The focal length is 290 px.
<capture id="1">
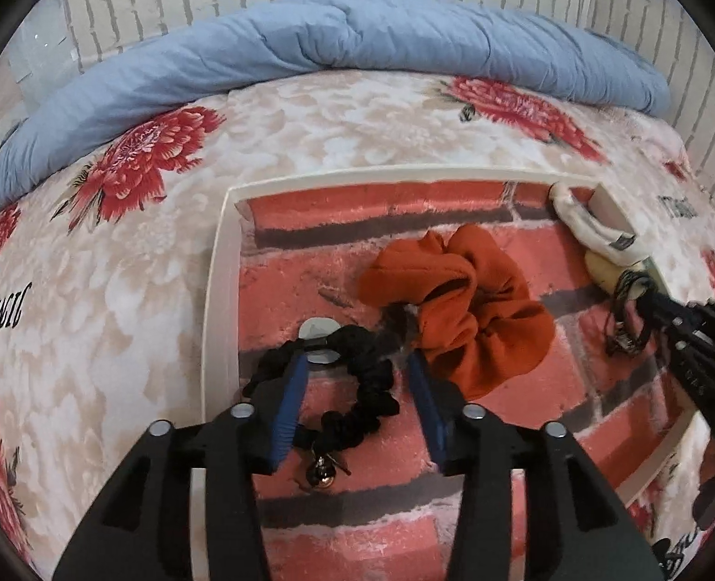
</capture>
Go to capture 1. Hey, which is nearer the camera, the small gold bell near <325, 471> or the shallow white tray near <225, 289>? the small gold bell
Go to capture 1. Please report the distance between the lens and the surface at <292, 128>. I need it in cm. around 25.9 centimeters
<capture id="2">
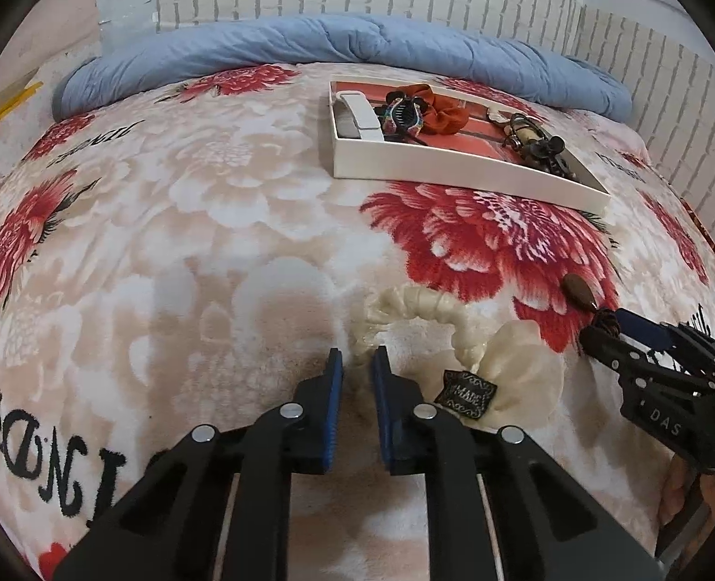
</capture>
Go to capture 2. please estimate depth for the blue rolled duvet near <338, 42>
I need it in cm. around 49.3 centimeters
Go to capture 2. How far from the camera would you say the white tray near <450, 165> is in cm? around 20.4 centimeters
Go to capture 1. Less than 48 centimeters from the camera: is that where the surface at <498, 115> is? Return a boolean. true
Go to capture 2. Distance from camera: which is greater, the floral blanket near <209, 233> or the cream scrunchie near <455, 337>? the floral blanket
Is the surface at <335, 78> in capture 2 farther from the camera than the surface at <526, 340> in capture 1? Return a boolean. true
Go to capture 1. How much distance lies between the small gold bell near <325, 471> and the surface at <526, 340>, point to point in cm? around 10.8 centimeters
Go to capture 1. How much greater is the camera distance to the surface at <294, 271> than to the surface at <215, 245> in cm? around 3.0 centimeters
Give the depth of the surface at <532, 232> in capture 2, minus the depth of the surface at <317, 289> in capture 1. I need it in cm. 3.7 centimeters
